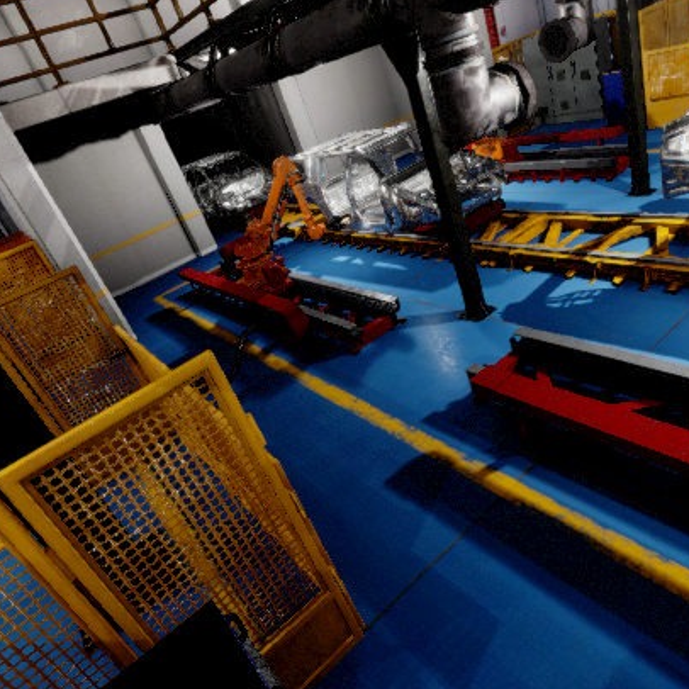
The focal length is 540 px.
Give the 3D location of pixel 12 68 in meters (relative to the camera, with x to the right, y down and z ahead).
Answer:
(-10.63, -8.92, 18.26)

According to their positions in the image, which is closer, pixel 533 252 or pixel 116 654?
pixel 116 654

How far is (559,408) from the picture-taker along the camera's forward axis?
385 centimetres

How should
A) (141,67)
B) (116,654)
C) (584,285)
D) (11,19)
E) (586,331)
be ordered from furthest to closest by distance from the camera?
(11,19) → (141,67) → (584,285) → (586,331) → (116,654)

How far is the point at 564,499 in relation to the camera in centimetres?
391

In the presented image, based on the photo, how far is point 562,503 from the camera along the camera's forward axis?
12.8 feet

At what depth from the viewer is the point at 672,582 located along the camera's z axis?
3.13 metres

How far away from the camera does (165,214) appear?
45.2ft

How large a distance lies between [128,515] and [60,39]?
21270 mm

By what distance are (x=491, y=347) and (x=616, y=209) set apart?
3.87 metres

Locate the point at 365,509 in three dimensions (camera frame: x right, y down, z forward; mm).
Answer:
(194, 1378, 4552)

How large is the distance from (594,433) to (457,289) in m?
4.18

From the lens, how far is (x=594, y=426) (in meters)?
3.57

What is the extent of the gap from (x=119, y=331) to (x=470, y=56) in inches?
171

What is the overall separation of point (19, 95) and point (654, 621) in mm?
22069

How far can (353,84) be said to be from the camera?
15.8 m

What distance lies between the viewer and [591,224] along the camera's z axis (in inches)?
295

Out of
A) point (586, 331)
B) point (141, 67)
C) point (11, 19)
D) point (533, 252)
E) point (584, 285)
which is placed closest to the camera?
point (586, 331)

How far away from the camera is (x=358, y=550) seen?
13.8 feet

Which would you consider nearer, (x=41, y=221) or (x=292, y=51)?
(x=292, y=51)

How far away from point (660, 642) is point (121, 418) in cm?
304

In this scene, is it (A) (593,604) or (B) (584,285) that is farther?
(B) (584,285)

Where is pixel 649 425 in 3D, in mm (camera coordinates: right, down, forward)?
(1997, 526, 3415)
